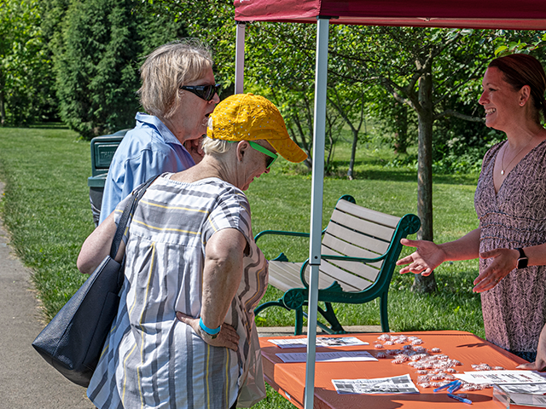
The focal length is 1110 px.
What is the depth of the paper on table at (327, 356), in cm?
439.8
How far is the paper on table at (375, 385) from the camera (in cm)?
388.3
